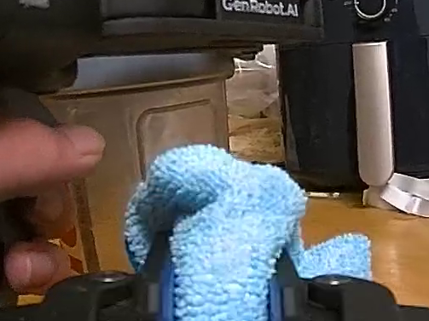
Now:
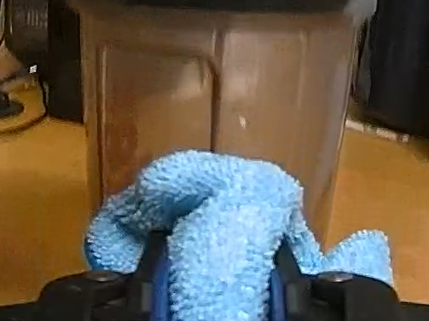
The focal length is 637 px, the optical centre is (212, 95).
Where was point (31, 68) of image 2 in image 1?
out of view
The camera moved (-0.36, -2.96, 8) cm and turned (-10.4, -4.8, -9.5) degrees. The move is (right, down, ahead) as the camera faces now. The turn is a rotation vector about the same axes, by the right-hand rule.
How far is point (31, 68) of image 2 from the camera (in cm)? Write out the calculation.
Match in image 1: out of view, so can't triangulate
Depth by eye ≈ 69.2 cm
